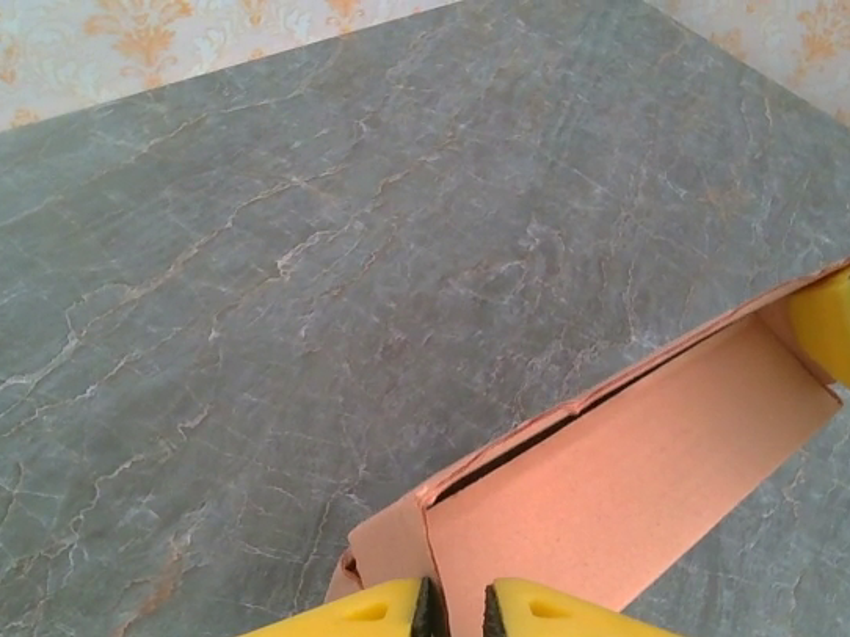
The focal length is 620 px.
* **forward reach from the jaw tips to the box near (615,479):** 48 mm.
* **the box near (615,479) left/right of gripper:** Right.
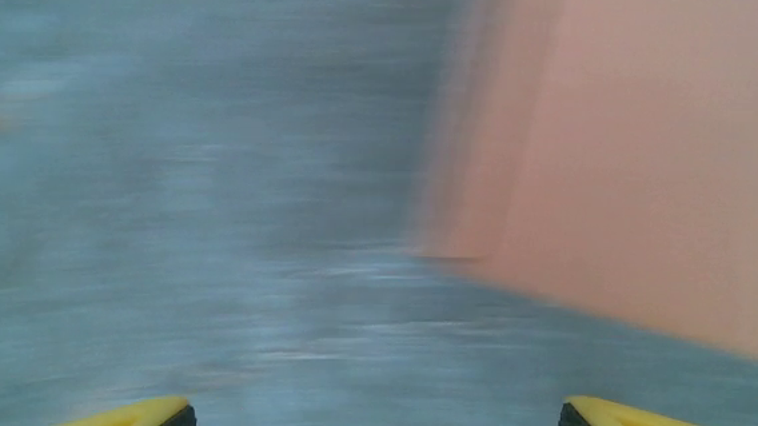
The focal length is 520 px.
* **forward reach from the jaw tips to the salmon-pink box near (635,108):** 53 mm.
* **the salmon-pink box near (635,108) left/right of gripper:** Right.
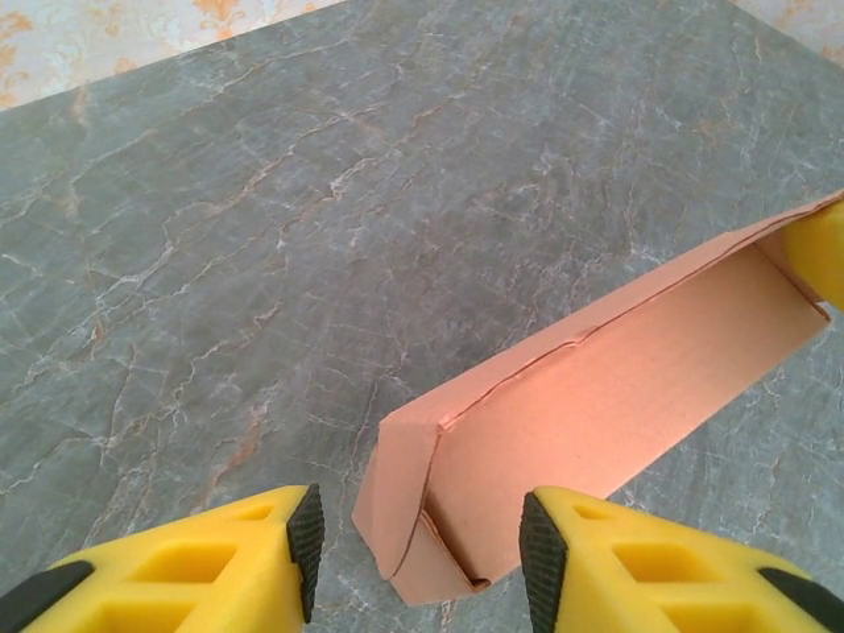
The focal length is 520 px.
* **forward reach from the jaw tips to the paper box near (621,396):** 47 mm.
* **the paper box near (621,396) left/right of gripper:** Right.
